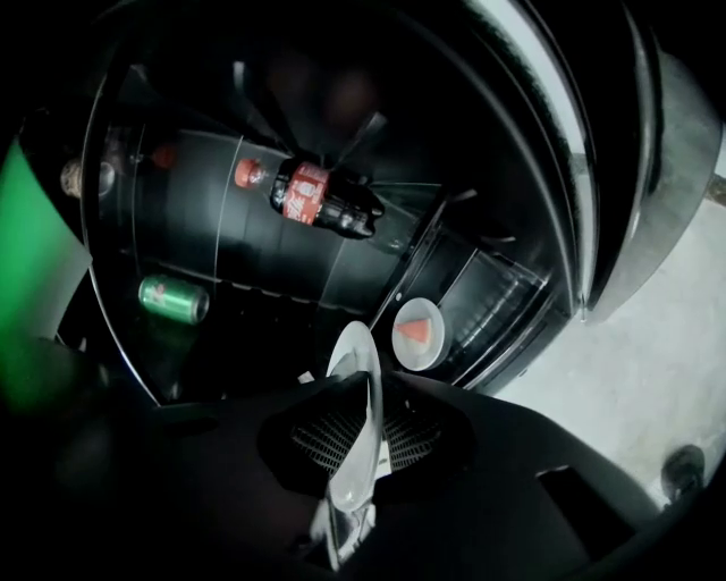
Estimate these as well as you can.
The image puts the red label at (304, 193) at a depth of 5.3 in.
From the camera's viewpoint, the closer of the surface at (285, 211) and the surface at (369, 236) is the surface at (285, 211).
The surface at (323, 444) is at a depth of 2.5 in.
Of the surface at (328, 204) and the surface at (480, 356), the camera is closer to the surface at (328, 204).
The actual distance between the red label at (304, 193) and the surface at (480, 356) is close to 11.9 in.
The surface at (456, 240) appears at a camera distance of 11.8 in.
